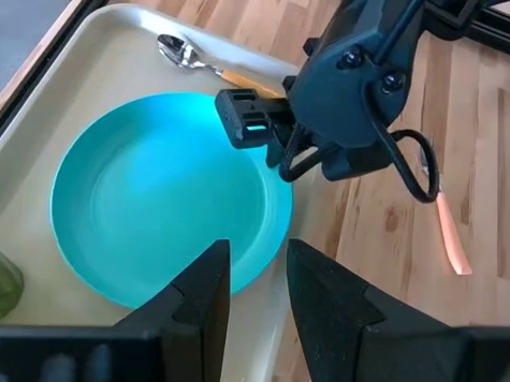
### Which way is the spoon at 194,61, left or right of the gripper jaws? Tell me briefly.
Left, that's it.

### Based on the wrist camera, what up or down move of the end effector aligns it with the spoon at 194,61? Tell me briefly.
A correction of 67 millimeters up.

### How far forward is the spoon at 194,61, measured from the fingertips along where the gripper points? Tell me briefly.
414 millimeters in the pointing direction.

